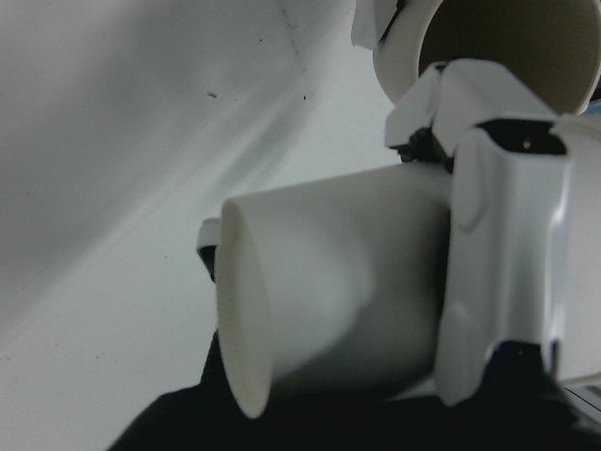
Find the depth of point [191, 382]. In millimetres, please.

470 millimetres

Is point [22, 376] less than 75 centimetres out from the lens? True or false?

true

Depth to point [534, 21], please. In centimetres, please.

23.1 centimetres

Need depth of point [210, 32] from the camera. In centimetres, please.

30.5 centimetres

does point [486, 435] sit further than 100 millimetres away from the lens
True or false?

false

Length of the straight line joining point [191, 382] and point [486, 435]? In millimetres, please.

428 millimetres

